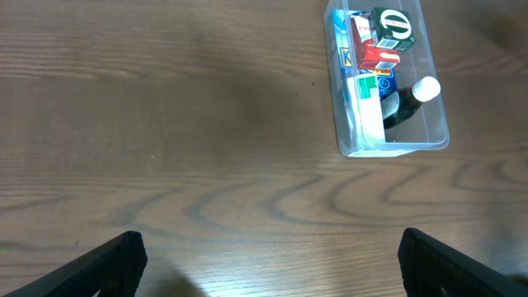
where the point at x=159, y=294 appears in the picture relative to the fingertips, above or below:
Below.
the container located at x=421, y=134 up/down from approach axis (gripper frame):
Down 8.7 centimeters.
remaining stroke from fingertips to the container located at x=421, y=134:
30.3 centimeters.
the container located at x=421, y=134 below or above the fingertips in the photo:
Above.
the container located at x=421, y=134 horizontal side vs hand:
Right.
